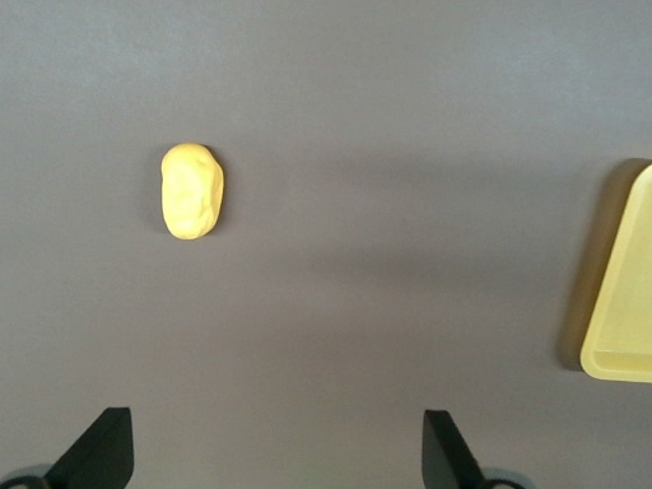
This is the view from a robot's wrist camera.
<question>the depth at the potato @ (x=192, y=191) (inches)? Number only.</question>
<answer>18.2</answer>
<question>Could you estimate how far the spot at pixel (x=439, y=143) is from the camera (inches)? Number only.</question>
<answer>20.3</answer>
<question>Please verify whether the lens is less than 11 inches from the spot at pixel (x=271, y=234). (Y/N)</question>
<answer>N</answer>
<question>How far is the spot at pixel (x=405, y=54) from where the picture was taken (inches)? Number only.</question>
<answer>19.3</answer>
